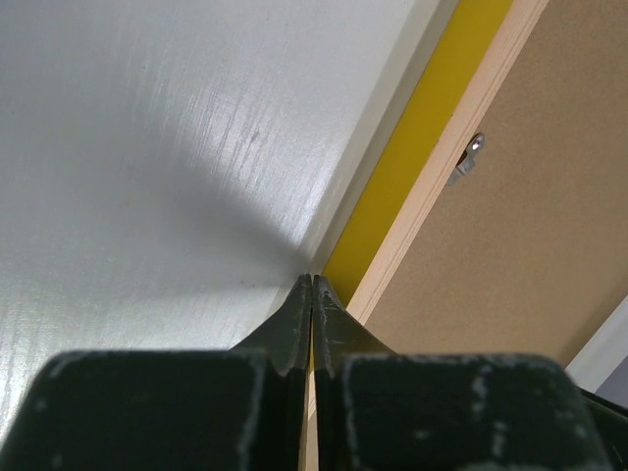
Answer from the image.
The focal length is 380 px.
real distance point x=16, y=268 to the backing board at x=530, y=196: 207mm
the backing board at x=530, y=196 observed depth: 190mm
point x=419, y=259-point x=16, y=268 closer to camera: point x=16, y=268
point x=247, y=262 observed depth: 133mm
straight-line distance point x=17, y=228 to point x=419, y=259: 139mm
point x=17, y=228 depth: 93mm
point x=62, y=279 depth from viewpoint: 104mm
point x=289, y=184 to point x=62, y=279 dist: 70mm
